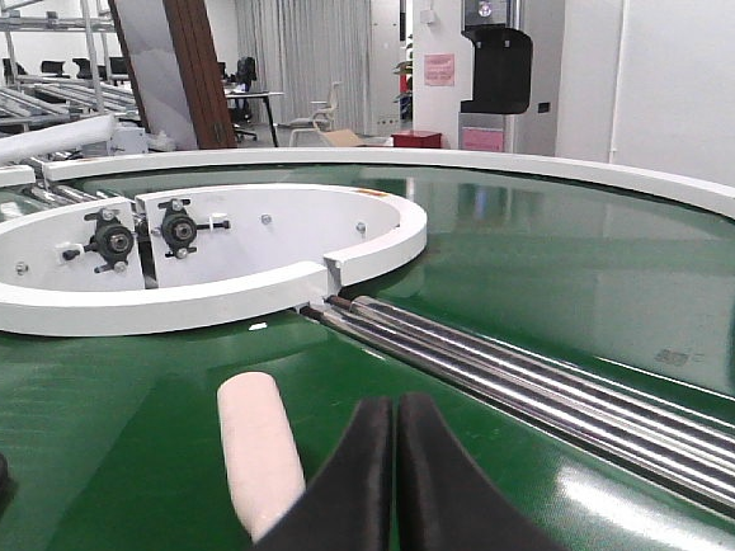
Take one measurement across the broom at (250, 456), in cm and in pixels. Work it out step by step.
True span ≈ 3.9 cm
Edge pixels: (225, 464), (296, 444)
Apparent span = √((296 − 225)² + (464 − 444)²) = 74 px
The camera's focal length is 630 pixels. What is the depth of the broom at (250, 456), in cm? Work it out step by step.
Distance = focal length × true span / apparent span = 630 × 3.9 / 74 = 33.2 cm
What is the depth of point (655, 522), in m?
0.362
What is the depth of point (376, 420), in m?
0.106
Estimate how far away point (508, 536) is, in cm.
7.2
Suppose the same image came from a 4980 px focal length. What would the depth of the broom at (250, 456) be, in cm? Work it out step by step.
Distance = focal length × true span / apparent span = 4980 × 3.9 / 74 = 262.5 cm
